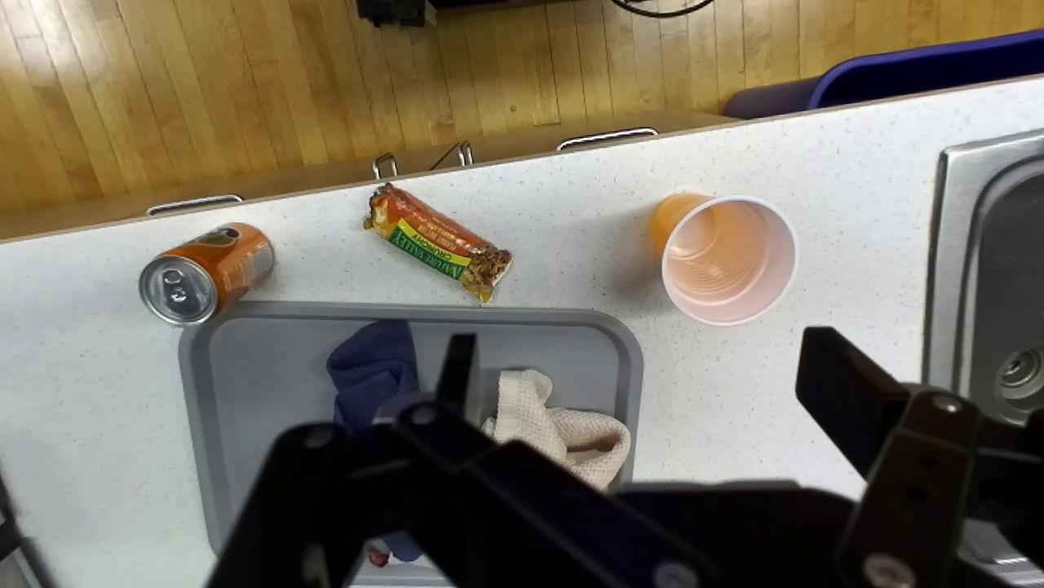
Q1. For this image, determine the depth of the orange snack packet at (411, 225).
A1. 19.2 inches or so.

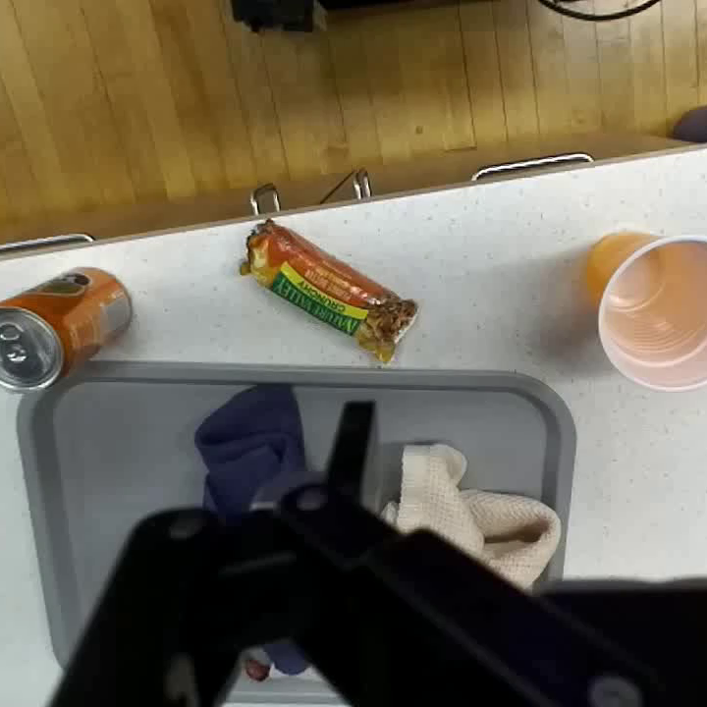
Q2. For this image, determine the depth of the beige cloth at (502, 526).
A2. 22.3 inches or so.

